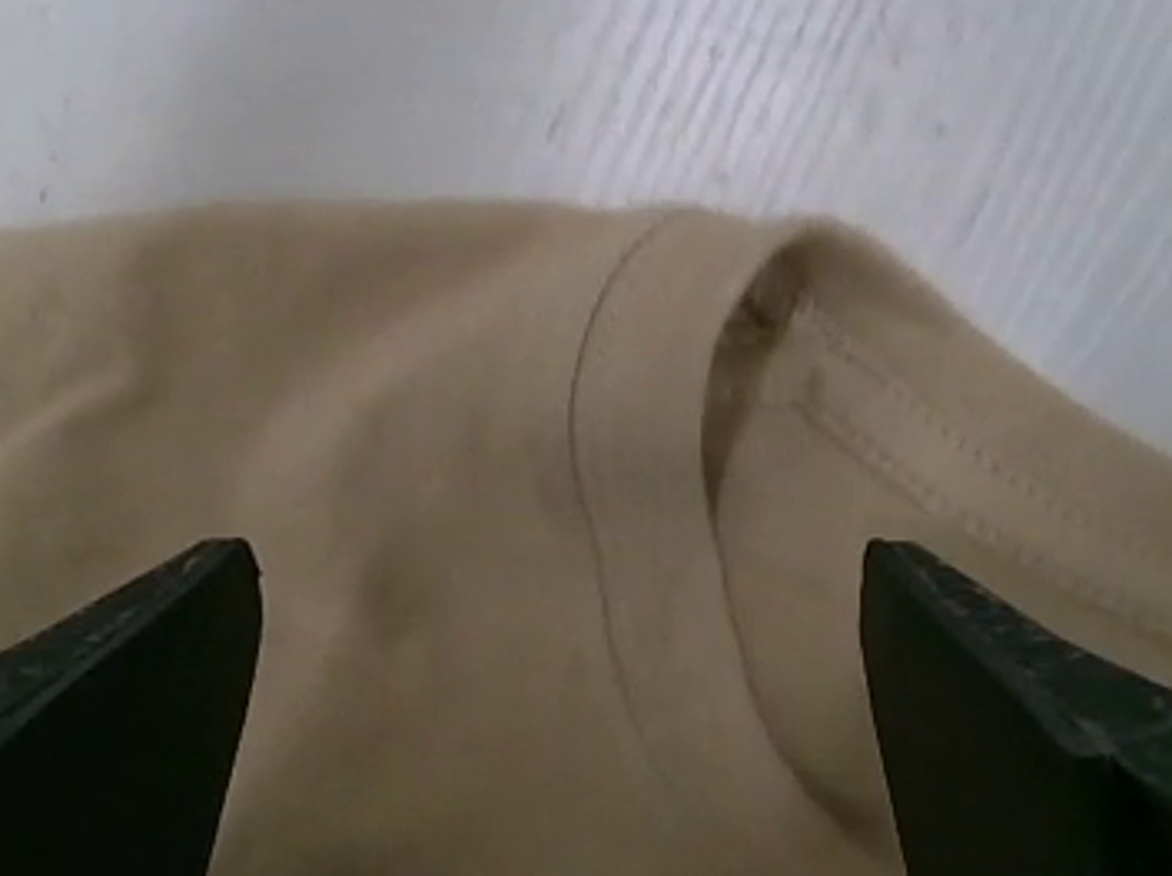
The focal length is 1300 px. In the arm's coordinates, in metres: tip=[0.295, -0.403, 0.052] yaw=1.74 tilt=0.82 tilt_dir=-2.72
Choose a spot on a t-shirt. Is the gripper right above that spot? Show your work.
T-shirt: at (549, 592)
Going straight down, the gripper lands at: (599, 533)
Gap right in the picture: about -0.008 m
Gap up in the picture: about -0.009 m
Picture right, in the arm's axes = (cos(yaw), sin(yaw)) = (cos(1.74), sin(1.74)) = (-0.168, 0.986)
Picture up, in the arm's axes = (-sin(yaw), cos(yaw)) = (-0.986, -0.168)
Move = gap right * picture right + gap up * picture up = -0.008 * (-0.168, 0.986) + (-0.009) * (-0.986, -0.168) = (0.010, -0.006) m
Goal = tip + move = (0.295, -0.403) + (0.010, -0.006) = (0.305, -0.409) m
Distance to move = sqrt(0.010^2 + (-0.006)^2) = 0.012 m
Lined up (within 0.02 m)? 0.012 < 0.02, so yes
